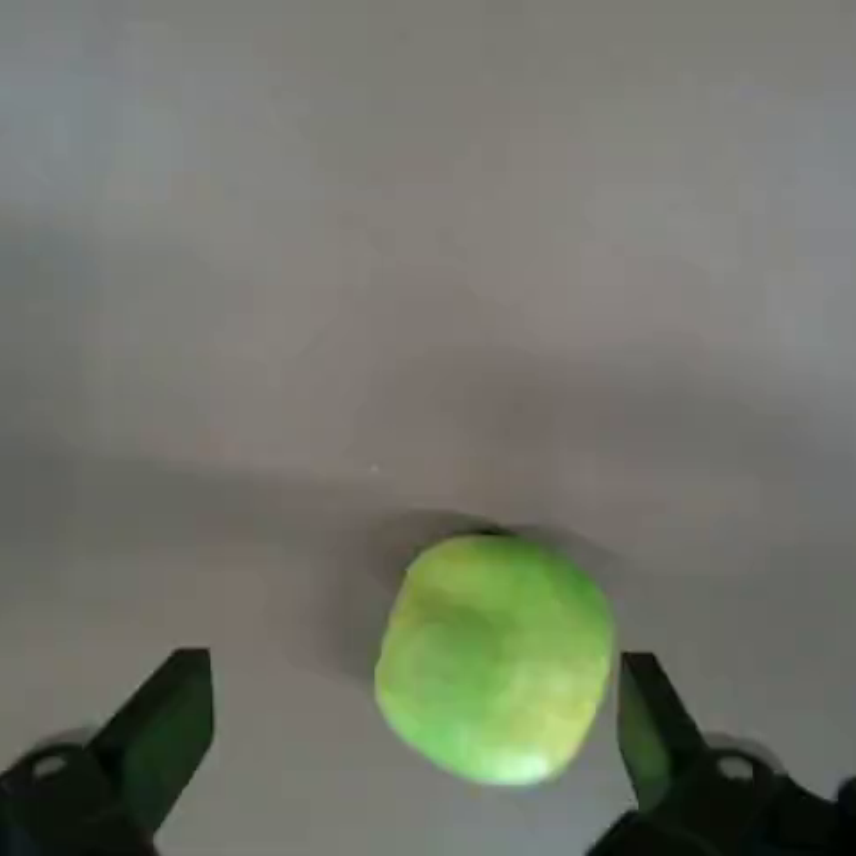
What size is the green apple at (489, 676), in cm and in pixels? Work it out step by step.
True size: about 7.5 cm
Edges: (457, 773), (533, 544)
Apparent size = sqrt((533 - 457)^2 + (773 - 544)^2) = 241 px
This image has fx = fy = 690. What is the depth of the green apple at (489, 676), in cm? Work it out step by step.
Distance = focal length * true size / apparent size = 690 * 7.5 / 241 = 21.5 cm
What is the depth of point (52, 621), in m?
0.27
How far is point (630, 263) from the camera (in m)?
0.25
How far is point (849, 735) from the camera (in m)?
0.30
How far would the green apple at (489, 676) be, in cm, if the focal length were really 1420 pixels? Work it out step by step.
Distance = focal length * true size / apparent size = 1420 * 7.5 / 241 = 44.2 cm
